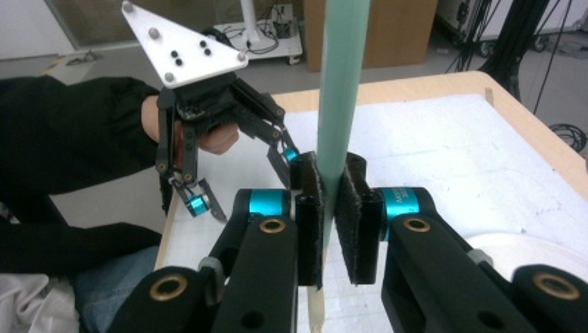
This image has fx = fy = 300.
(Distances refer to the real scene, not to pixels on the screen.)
Between pixel (379,40) and pixel (265,29), how far is it?
85.1 cm
Where along the depth axis is pixel (137,247), counting from the camera?
46.2 cm
Which has the larger depth value, pixel (473,36) or pixel (215,49)?
pixel (473,36)
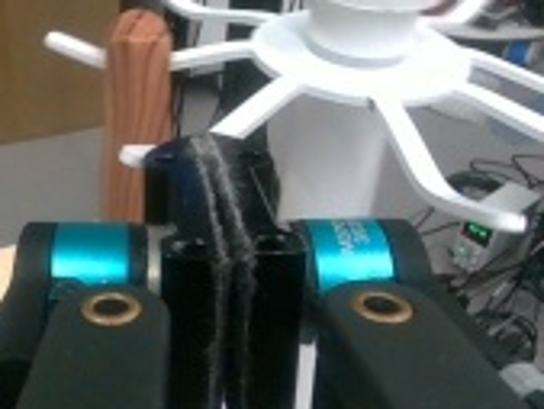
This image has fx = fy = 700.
Between pixel (239,8) and pixel (85,188), how far is it?
71.3 cm
Where along the depth axis is pixel (239,8), counting from the camera?
140.6 cm
Which has the larger depth value, pixel (539,62) or pixel (85,188)?
pixel (539,62)
